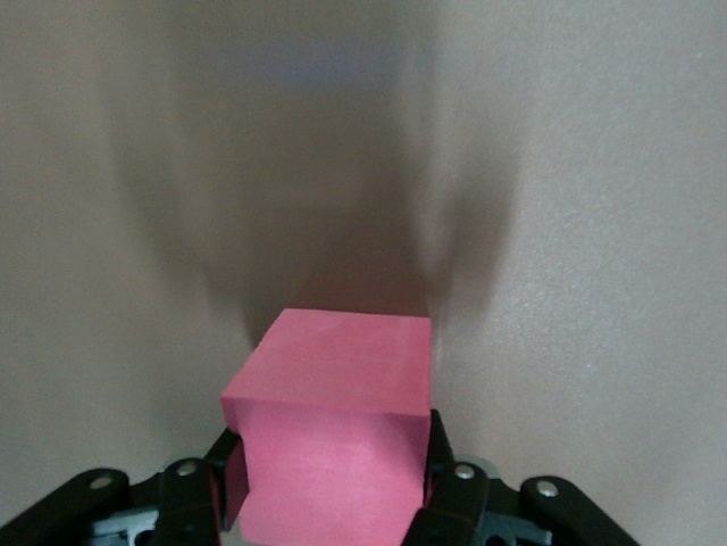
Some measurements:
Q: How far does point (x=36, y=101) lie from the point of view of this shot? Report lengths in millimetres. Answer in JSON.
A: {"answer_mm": 165}
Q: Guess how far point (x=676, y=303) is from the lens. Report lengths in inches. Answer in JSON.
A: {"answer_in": 5.9}
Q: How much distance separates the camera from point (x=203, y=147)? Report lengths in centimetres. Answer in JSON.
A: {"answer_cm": 16.0}
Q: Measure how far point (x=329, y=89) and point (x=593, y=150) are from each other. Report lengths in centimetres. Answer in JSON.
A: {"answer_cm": 8.7}
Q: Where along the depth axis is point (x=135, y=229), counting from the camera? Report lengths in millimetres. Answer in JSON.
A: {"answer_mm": 177}
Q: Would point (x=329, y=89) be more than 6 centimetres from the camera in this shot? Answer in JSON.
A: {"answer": true}
